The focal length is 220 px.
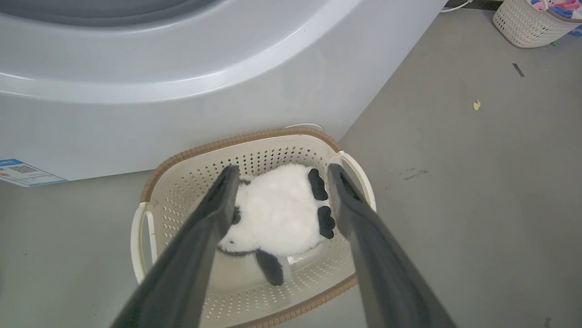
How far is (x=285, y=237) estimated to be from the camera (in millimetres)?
342

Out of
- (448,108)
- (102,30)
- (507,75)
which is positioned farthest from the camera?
(507,75)

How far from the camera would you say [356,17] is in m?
0.221

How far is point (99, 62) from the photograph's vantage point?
0.735ft

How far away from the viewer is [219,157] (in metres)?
0.347

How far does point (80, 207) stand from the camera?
40.6cm

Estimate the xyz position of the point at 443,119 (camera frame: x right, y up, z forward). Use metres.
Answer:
(0.454, 0.147, 0.649)

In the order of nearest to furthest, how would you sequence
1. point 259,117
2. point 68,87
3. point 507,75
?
1. point 68,87
2. point 259,117
3. point 507,75

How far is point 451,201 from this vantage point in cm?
54.9

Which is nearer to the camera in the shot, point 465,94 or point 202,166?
point 202,166

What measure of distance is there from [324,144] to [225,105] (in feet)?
0.568

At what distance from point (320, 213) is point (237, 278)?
0.196m

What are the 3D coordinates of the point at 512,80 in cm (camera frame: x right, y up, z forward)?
(81.8, 32.2, 77.9)

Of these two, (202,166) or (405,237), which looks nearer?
(202,166)

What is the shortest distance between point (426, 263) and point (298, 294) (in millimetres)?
339

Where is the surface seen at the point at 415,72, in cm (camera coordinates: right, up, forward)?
(39.7, 30.7, 69.7)

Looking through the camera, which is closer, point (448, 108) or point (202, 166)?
point (202, 166)

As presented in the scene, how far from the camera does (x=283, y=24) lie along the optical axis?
0.750 feet

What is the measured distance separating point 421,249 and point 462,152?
0.328 meters

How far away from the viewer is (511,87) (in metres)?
0.763

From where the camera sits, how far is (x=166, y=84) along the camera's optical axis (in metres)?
0.254

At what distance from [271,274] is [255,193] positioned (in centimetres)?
15.3

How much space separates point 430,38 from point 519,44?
0.452 meters
